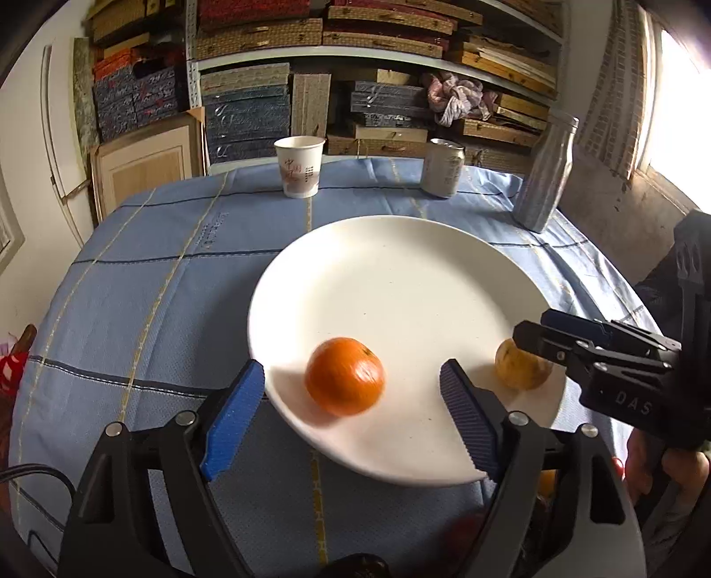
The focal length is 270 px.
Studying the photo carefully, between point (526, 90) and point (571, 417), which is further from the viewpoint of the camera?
point (526, 90)

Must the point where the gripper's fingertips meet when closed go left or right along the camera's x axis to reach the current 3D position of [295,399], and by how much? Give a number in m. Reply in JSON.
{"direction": "left", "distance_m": 0.032}

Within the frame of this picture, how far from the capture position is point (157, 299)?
22.8 centimetres

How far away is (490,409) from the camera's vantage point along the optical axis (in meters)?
0.076

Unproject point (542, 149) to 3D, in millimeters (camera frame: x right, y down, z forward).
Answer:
(288, -217, 296)

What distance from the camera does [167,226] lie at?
1.059ft

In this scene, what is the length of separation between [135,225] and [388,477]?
0.459 m

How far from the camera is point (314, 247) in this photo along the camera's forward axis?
0.806 feet

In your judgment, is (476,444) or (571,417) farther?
(571,417)

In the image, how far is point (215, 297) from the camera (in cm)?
23.6

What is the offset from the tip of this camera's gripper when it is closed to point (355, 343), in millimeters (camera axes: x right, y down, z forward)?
(2, -8, 15)

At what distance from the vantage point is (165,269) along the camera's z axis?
25.9 centimetres

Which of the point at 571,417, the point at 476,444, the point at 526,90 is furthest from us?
the point at 526,90

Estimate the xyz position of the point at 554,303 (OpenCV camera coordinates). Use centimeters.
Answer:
(23.7, 1.2, 25.4)

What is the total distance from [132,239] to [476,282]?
0.450 m

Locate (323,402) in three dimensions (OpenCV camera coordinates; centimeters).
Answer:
(-1.5, 5.8, 13.7)

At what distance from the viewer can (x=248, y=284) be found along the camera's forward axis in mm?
250

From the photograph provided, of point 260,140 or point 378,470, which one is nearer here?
point 378,470

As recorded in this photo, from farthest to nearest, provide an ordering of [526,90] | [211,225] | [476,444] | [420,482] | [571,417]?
[526,90], [211,225], [571,417], [420,482], [476,444]

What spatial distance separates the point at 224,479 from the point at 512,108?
5.209 feet

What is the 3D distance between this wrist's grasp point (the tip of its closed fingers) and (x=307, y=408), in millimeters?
43

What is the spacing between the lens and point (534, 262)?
0.308 m

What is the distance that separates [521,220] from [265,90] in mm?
1107

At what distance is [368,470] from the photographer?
4.41 inches

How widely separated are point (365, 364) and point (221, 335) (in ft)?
0.438

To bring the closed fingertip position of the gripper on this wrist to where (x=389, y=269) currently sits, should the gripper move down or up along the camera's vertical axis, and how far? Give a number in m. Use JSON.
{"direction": "up", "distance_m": 0.058}

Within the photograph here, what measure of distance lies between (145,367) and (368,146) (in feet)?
4.003
